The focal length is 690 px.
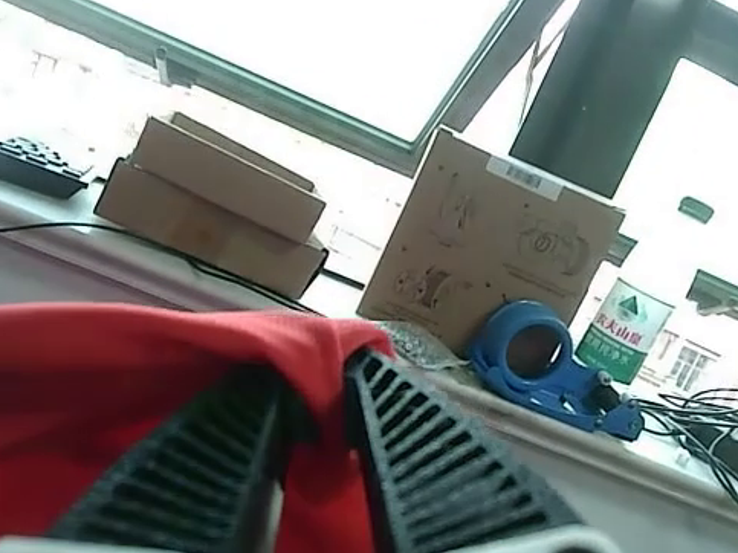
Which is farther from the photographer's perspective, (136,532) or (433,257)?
(433,257)

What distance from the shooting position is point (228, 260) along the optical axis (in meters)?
0.608

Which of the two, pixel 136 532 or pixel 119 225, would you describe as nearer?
pixel 136 532

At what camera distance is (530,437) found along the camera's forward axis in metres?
0.632

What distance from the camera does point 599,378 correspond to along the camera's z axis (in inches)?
27.11

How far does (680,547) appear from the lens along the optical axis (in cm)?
67.5

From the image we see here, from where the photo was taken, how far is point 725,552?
683 mm

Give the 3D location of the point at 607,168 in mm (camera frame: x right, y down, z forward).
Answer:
(302, -137, 884)

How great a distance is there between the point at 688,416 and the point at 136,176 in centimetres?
59.4

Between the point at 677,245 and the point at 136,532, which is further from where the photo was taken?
the point at 677,245

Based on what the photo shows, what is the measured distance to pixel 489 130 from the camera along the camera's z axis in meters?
1.092

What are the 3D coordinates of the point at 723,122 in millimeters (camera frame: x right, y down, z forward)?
(556, -241, 1094)

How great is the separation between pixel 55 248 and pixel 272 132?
66.3 cm

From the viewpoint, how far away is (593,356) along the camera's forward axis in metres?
0.753

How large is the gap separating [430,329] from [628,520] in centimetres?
25.0

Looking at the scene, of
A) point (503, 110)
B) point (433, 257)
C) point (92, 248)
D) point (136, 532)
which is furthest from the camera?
point (503, 110)

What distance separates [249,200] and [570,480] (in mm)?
380

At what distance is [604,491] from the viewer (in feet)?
2.133

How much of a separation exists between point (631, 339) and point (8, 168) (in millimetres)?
612

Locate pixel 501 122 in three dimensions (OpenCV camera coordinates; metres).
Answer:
(0.211, -0.243, 1.093)

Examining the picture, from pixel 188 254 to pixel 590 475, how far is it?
0.410 metres

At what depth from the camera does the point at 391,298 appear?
0.710 meters

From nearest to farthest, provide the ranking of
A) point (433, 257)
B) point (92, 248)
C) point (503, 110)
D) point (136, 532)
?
point (136, 532) < point (92, 248) < point (433, 257) < point (503, 110)
